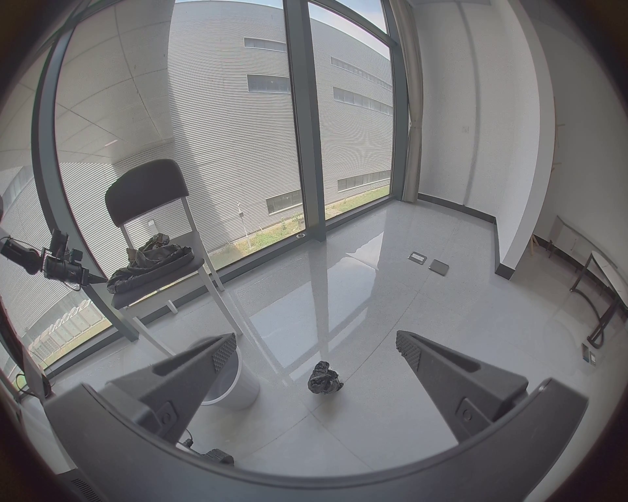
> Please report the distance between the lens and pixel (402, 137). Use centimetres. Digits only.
173.2
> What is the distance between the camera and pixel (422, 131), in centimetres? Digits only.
169.9
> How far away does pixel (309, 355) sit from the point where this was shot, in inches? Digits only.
25.2
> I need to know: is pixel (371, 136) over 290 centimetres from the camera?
No.
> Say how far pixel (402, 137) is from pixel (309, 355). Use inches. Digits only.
96.0
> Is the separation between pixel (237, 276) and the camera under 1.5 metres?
Yes.
